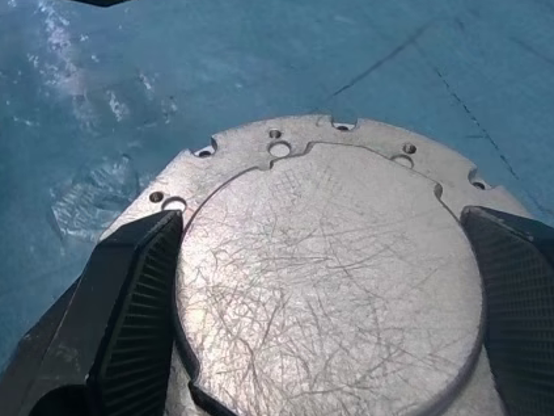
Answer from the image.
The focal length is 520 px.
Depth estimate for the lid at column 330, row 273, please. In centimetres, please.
It's about 9.7 cm away.

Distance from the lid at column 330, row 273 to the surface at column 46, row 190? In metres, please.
Close to 0.109 m.

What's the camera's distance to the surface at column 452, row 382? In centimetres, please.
Around 8.6 cm.

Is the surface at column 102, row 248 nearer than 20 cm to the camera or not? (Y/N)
Y

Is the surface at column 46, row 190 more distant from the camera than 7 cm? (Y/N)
Y

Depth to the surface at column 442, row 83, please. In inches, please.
I'd say 7.8 in.

